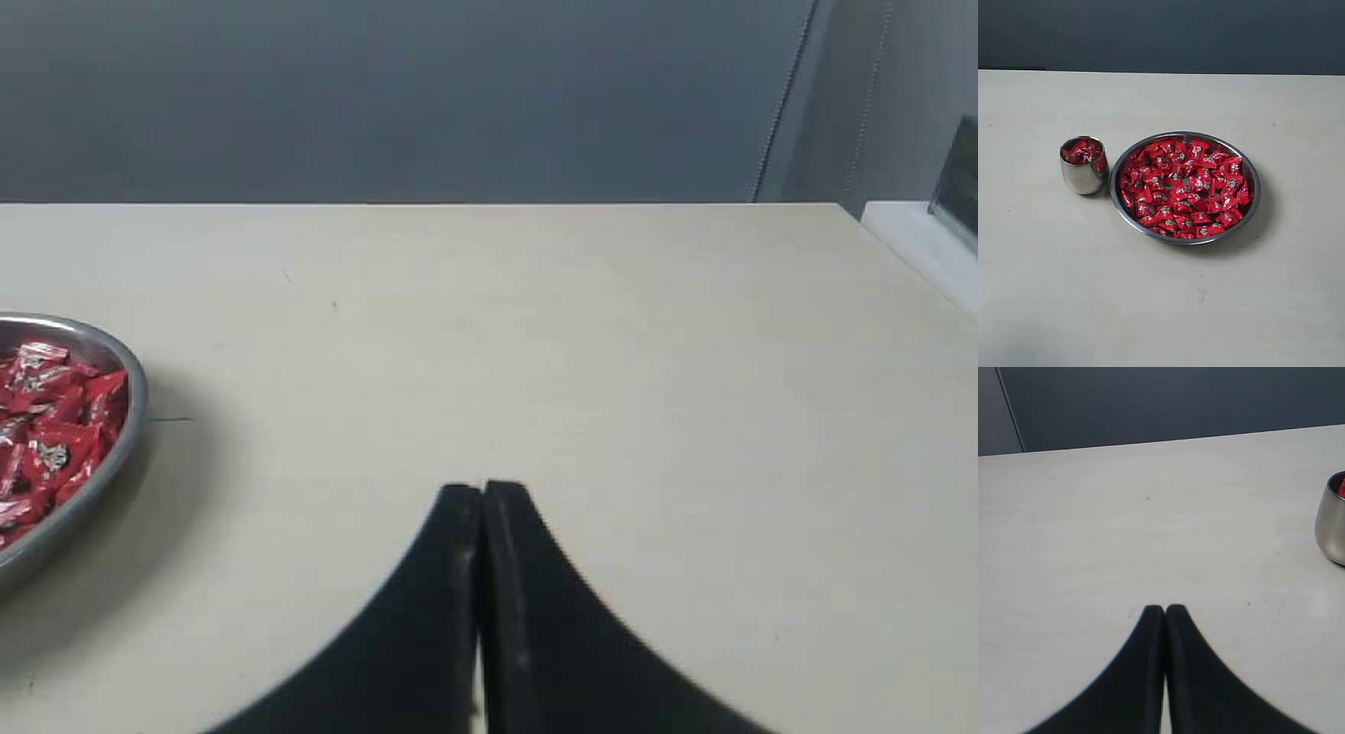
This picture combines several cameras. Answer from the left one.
* **the bowl at (x=125, y=434) range from camera:** 35.0 cm
* **depth at the light ledge at (x=926, y=230):** 61.4 cm
* **camera range to the spot at pixel (x=596, y=489):** 37.9 cm
* **camera depth of the spot at pixel (x=371, y=348):** 47.8 cm
* **farther target (the spot at pixel (x=511, y=546), the spot at pixel (x=748, y=359)):** The spot at pixel (x=748, y=359)
* **measured depth of the spot at pixel (x=871, y=127):** 86.6 cm
* **the spot at pixel (x=244, y=576) vs the spot at pixel (x=880, y=374) nearer camera:** The spot at pixel (x=244, y=576)
* **measured distance the bowl at (x=125, y=434) to the light ledge at (x=926, y=230):** 59.9 cm
